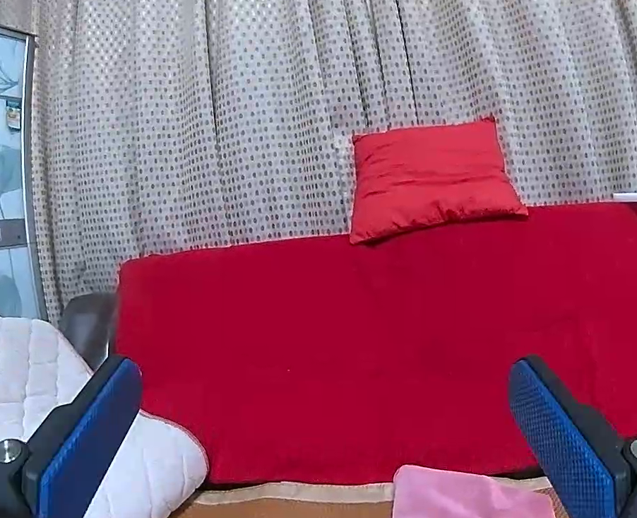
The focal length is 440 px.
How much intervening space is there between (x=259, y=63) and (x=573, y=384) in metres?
1.12

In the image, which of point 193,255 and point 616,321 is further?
point 193,255

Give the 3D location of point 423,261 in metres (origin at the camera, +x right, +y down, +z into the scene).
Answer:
(0.224, 0.006, 0.906)

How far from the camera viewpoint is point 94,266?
1.28 meters

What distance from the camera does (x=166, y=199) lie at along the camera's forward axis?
1221 mm

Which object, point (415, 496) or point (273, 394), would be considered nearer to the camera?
point (415, 496)

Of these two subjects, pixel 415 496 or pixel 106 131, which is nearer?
pixel 415 496

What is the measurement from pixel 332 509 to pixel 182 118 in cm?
109.4

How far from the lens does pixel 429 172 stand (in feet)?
3.30

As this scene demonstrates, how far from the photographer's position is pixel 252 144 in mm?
1159

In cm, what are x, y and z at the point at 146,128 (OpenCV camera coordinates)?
(-51.8, -38.6, 118.3)

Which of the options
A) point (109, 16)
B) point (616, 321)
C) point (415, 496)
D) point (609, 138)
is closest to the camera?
point (415, 496)

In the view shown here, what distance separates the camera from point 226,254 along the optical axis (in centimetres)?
104.9

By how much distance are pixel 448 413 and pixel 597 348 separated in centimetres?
33.2

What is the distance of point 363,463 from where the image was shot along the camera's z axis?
2.481 feet

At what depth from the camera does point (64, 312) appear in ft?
4.00

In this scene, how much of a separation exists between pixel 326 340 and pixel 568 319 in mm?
510

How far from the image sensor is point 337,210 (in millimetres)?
1137

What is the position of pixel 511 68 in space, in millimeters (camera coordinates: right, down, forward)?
(544, -526, 1042)

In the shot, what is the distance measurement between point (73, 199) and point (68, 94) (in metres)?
0.36

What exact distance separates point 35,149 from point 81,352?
0.71 m

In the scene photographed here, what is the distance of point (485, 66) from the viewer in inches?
41.60

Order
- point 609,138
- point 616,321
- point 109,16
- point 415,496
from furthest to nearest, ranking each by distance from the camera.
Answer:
point 109,16
point 609,138
point 616,321
point 415,496
